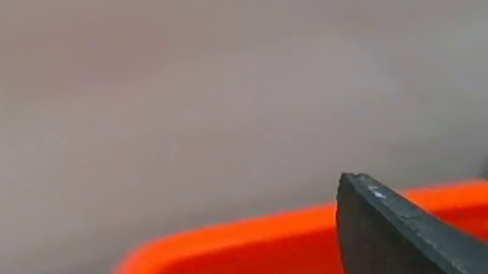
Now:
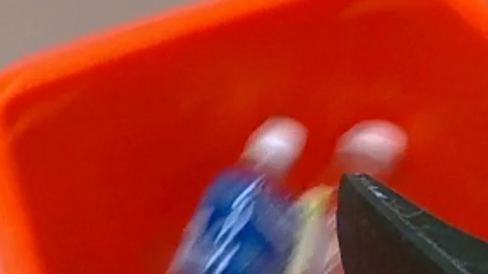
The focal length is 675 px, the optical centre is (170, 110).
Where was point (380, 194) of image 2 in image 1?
on the gripper
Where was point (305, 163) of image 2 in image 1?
out of view
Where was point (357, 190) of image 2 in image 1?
on the gripper
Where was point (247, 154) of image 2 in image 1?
out of view
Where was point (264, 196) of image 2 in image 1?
out of view
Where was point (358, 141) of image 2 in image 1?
out of view
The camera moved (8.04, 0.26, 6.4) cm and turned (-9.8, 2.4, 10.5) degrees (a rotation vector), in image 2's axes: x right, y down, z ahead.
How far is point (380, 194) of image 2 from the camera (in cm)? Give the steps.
Same point in image 1: it moves with the camera, so can't triangulate
Depth by eye ≈ 12.6 cm
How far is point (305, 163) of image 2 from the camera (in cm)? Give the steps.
Same point in image 1: out of view, so can't triangulate
Depth by eye ≈ 45.2 cm
